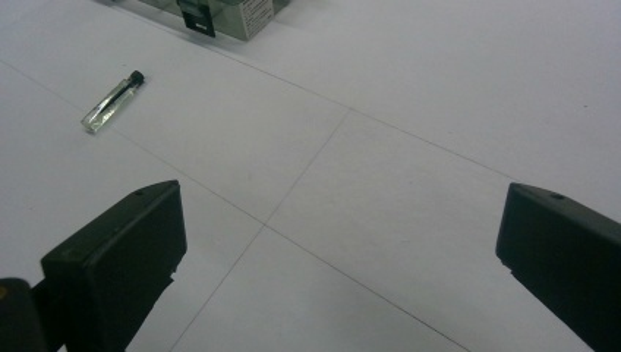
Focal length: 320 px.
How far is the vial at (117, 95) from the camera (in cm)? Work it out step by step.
True size ≈ 5.3 cm
Opposite edges: (86, 128), (140, 73)
Size in pixels = √((140 - 86)² + (128 - 73)²) = 77 px
Depth = focal length · true size / size in pixels = 320 · 5.3 / 77 = 22.0 cm
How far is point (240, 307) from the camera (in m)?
0.15
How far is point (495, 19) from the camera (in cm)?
24.4
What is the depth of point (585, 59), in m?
0.22
